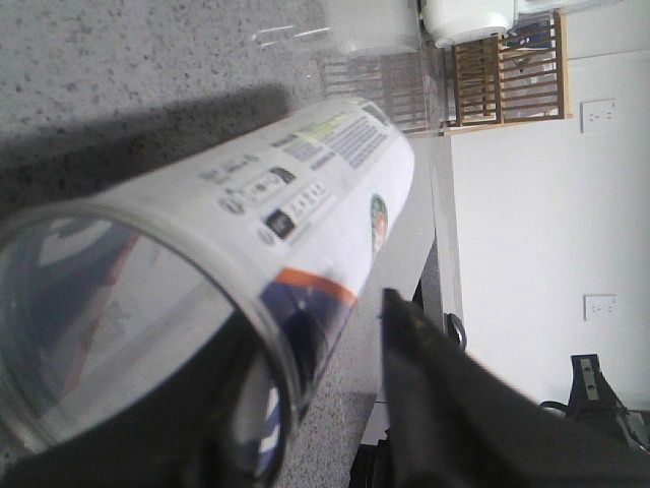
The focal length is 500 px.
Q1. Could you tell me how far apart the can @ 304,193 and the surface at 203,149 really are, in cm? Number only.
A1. 8.6

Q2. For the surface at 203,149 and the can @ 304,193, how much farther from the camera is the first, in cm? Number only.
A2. 7.0

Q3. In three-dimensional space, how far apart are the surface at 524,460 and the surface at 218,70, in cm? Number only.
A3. 20.2

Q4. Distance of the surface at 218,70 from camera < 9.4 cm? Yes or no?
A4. No

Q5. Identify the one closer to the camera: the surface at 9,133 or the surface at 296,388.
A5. surface at 296,388

